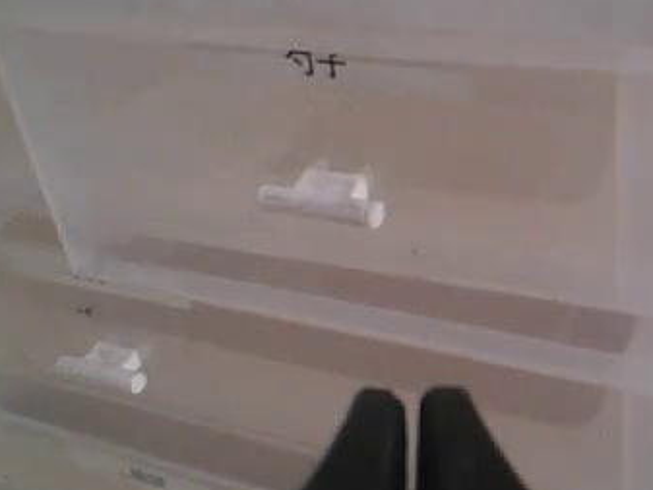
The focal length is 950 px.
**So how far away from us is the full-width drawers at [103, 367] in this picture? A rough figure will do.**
about 46 cm

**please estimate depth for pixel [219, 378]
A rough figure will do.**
about 44 cm

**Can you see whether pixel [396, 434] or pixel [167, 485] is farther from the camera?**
pixel [167, 485]

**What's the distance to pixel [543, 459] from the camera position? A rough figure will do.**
about 37 cm

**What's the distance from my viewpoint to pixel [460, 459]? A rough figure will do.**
about 10 cm

